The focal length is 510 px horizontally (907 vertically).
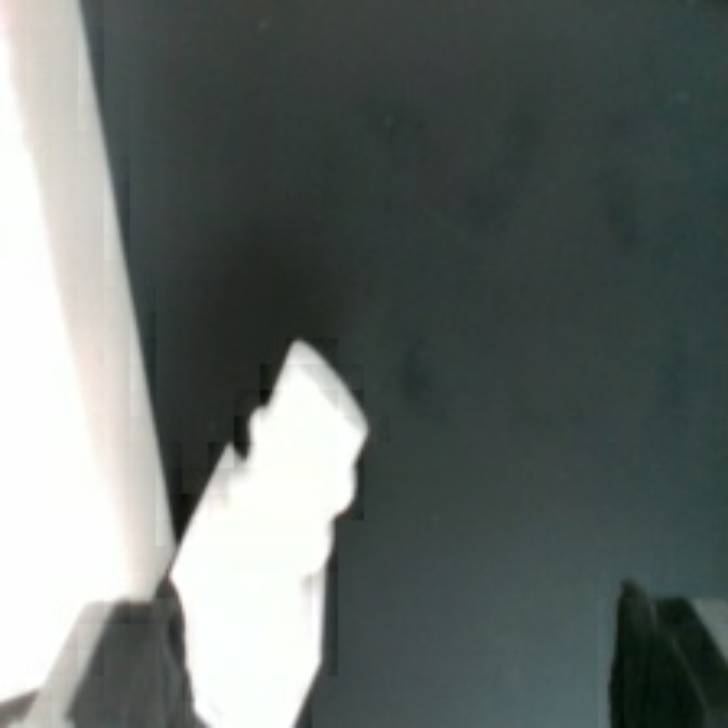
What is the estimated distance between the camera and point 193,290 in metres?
0.127

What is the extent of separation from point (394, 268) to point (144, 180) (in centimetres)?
6.2

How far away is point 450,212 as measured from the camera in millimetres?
127

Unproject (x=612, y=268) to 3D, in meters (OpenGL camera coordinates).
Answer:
(0.061, 0.013, -0.129)

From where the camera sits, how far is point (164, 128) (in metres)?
0.123

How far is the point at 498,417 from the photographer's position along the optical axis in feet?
0.434

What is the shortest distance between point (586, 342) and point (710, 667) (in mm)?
68

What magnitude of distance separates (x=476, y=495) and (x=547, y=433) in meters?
0.020

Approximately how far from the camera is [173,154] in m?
0.124

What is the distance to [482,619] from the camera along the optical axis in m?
0.138

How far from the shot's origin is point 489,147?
126 mm

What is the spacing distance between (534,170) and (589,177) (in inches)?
0.54

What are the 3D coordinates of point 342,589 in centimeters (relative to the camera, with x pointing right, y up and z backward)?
(-0.7, -3.5, -13.6)

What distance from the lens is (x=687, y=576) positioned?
138 millimetres

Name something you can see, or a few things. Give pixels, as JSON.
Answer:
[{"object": "white strip", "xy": [50, 326]}]
